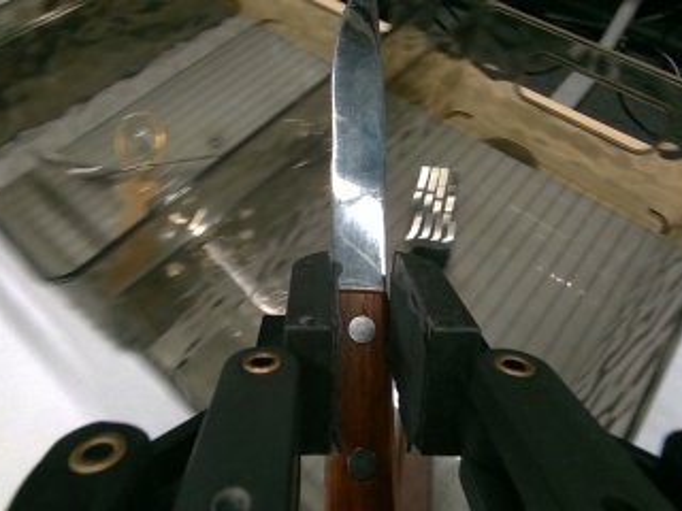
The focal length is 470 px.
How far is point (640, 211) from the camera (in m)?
0.271
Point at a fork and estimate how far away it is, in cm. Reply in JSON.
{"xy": [433, 228], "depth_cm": 25.9}
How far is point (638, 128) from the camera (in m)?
0.254
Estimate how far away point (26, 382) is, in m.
0.222
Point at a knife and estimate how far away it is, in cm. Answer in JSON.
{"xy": [356, 467], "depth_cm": 8.1}
